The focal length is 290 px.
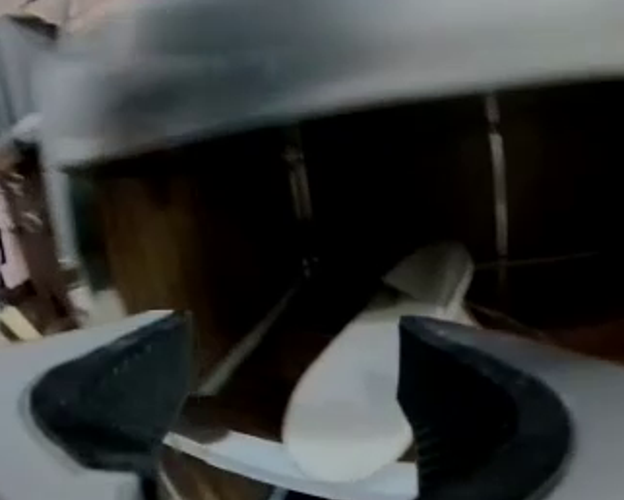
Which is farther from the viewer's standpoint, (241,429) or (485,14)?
(241,429)

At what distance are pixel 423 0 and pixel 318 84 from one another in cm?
4.2

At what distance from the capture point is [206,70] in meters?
0.09

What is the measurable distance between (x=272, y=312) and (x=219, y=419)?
201 millimetres

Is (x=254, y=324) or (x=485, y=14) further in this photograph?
(x=254, y=324)

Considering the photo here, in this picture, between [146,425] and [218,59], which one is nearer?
[146,425]

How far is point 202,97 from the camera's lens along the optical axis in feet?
0.32

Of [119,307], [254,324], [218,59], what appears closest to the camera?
[218,59]

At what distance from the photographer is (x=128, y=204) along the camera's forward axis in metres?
0.20

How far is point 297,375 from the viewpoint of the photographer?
0.999ft

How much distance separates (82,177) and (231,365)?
0.25 m

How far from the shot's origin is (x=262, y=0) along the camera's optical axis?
0.07 metres

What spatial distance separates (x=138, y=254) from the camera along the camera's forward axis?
0.22m

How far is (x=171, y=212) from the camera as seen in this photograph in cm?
25.1

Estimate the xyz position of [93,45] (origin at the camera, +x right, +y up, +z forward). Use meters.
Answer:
(-0.116, 0.101, 0.105)

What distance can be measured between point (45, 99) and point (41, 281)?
0.23m

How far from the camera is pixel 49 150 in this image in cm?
14.4

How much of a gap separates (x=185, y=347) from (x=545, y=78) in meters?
0.14

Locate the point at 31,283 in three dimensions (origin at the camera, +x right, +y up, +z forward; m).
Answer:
(-0.335, -0.062, 0.279)

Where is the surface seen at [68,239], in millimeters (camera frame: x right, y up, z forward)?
(-161, -1, 163)

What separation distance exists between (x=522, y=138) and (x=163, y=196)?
514 millimetres

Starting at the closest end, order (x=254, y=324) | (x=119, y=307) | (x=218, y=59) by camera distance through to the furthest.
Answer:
(x=218, y=59) < (x=119, y=307) < (x=254, y=324)

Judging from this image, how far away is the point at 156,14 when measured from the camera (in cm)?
8.9
